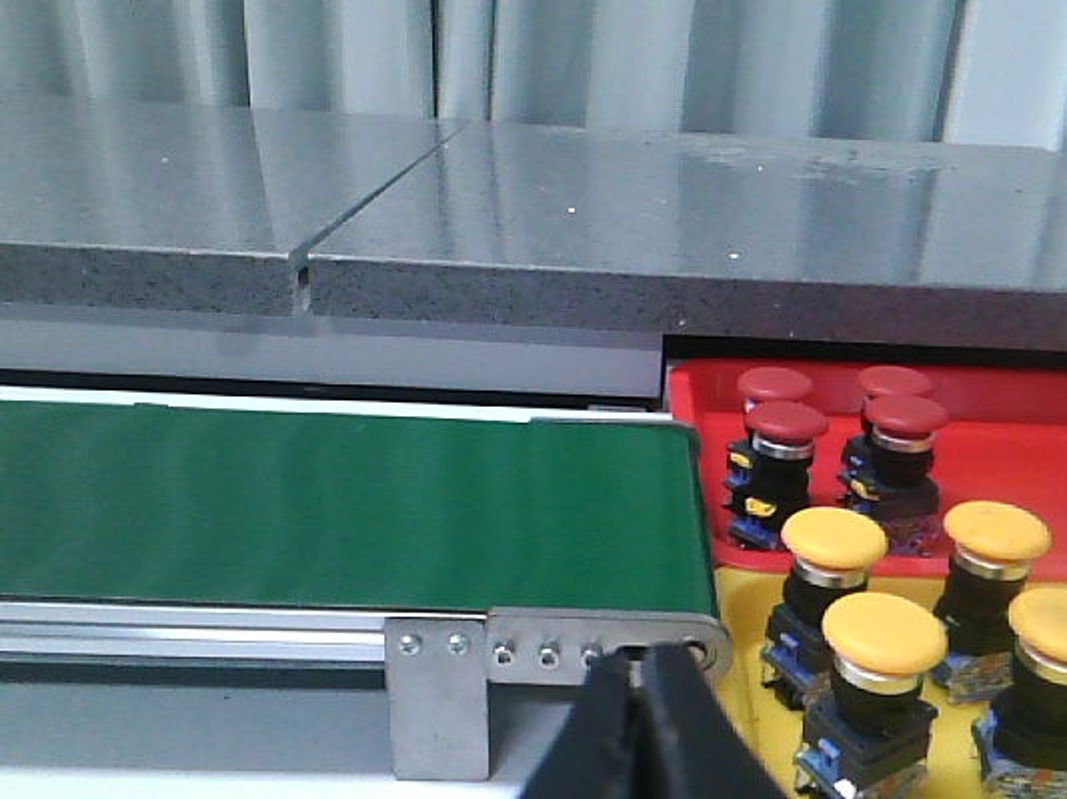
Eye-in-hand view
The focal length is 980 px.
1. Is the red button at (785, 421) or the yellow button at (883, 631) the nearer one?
The yellow button.
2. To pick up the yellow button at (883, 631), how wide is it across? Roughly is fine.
0.04 m.
